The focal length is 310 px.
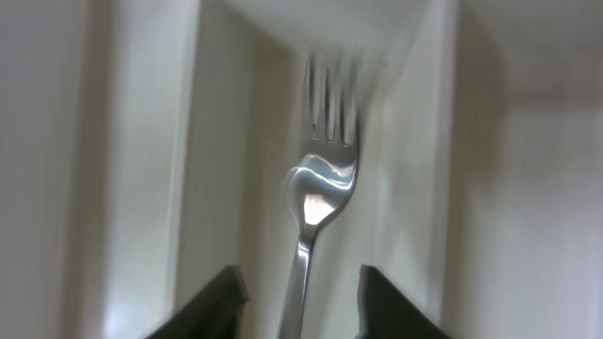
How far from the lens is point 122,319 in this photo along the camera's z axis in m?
0.17

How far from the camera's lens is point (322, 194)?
0.16 meters

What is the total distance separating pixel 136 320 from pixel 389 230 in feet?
0.49

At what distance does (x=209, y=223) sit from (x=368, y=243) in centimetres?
8.2

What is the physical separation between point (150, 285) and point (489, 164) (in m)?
0.20

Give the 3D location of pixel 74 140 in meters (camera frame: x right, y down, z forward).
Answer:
(-0.137, -0.018, 0.181)

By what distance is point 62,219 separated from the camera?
17.9cm

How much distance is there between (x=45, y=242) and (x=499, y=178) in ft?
0.84

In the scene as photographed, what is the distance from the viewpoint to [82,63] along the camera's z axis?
18.3 cm

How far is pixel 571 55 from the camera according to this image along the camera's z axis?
149mm

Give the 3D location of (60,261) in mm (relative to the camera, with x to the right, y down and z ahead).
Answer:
(-142, 54, 178)

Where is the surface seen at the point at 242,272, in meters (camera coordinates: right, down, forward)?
(-0.032, 0.056, 0.165)

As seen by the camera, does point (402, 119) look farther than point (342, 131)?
No

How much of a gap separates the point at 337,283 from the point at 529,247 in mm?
98

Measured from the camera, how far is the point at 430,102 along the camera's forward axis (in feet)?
0.40

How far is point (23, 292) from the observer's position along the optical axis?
0.18m

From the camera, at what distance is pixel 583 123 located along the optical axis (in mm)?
153

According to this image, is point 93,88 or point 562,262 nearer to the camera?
point 562,262

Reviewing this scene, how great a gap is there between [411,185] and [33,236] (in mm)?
216

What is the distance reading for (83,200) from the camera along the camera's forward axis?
17.9cm
